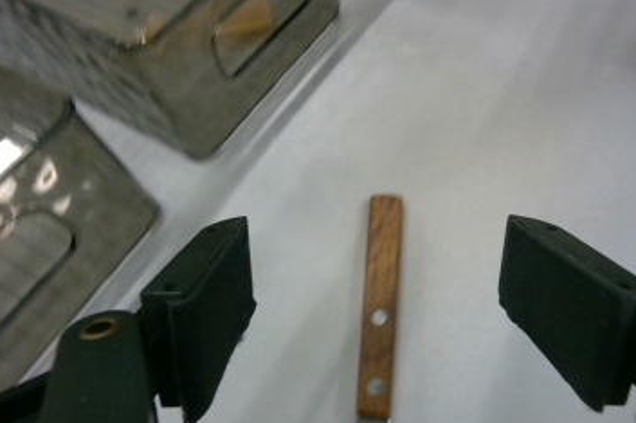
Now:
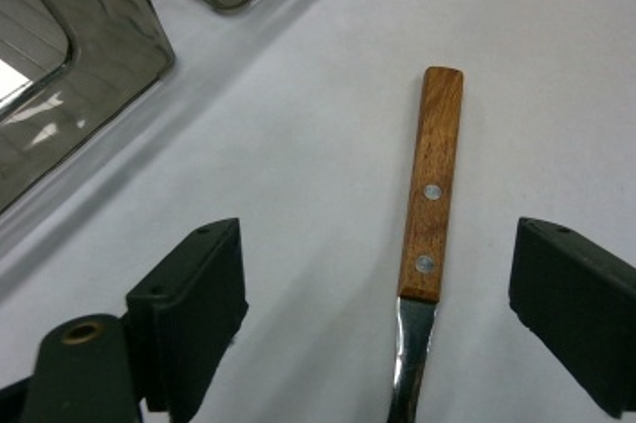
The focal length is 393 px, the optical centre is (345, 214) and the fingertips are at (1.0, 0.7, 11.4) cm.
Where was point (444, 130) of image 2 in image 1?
[387, 256]
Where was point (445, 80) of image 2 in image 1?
[386, 208]
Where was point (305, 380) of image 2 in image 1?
out of view
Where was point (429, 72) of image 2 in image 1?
[373, 201]
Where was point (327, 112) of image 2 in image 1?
[290, 243]
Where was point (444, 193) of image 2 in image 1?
[389, 316]
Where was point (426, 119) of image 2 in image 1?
[371, 247]
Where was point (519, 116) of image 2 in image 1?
[455, 228]
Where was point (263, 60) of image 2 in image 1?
[234, 200]
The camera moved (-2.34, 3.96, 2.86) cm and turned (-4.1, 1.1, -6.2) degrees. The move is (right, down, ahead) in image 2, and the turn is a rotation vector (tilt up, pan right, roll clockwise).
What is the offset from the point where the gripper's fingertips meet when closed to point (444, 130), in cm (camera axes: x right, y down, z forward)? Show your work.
In image 1: (387, 256)
Lens distortion: small
Corrected for the turn = (387, 256) rotated by (4.1, -1.1, 6.2) degrees = (376, 232)
Parallax in y = 232 - 130 = 102 px
Pixels from centre = 232 - 214 = 18 px
Depth = (focal length * move down - pixels from centre * move ahead) / parallax = (393 * 3.96 - 18 * 2.86) / 102 = (1556.28 - 51.48) / 102 = 1504.8 / 102 = 14.8 cm
Right of the camera = (x - centre x) * depth / focal length = (444 - 345) * 14.8 / 393 = 3.7 cm
Down from the camera = (y - centre y) * depth / focal length = (130 - 214) * 14.8 / 393 = -3.2 cm
Offset = (right, down, depth) - fingertips = (3.7, -3.2, 14.8) - (1.0, 0.7, 11.4) = (2.7, -3.9, 3.4) cm
Is that point where the fingertips would close? no
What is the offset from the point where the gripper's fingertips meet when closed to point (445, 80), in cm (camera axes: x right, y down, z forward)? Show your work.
In image 1: (386, 208)
Lens distortion: small
Corrected for the turn = (386, 208) rotated by (4.1, -1.1, 6.2) degrees = (380, 184)
Parallax in y = 184 - 80 = 104 px
Pixels from centre = 184 - 214 = -30 px
Depth = (focal length * move down - pixels from centre * move ahead) / parallax = (393 * 3.96 - (-30) * 2.86) / 104 = (1556.28 - (-85.8)) / 104 = 1642.08 / 104 = 15.8 cm
Right of the camera = (x - centre x) * depth / focal length = (445 - 345) * 15.8 / 393 = 4.0 cm
Down from the camera = (y - centre y) * depth / focal length = (80 - 214) * 15.8 / 393 = -5.4 cm
Offset = (right, down, depth) - fingertips = (4.0, -5.4, 15.8) - (1.0, 0.7, 11.4) = (3.0, -6.1, 4.4) cm
Is that point where the fingertips would close? no
